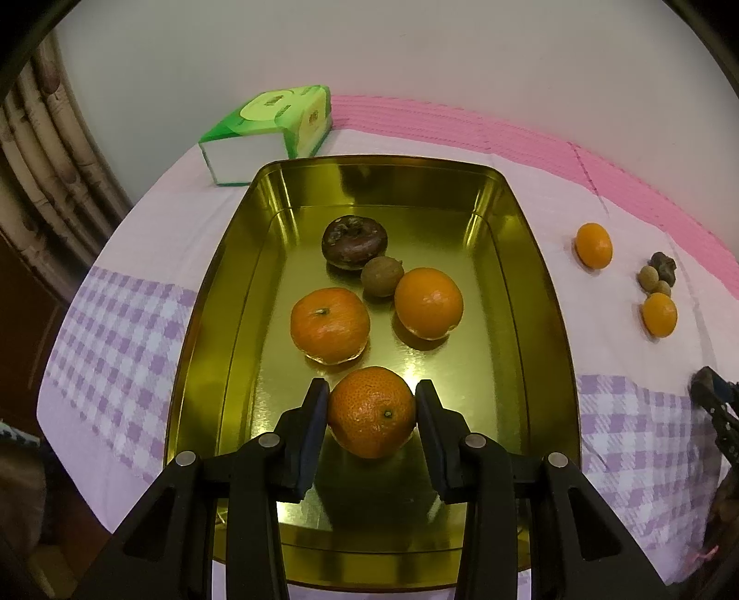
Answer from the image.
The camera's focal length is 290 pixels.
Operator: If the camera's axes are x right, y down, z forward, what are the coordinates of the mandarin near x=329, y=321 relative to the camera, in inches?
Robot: (-0.8, 0.2, 5.3)
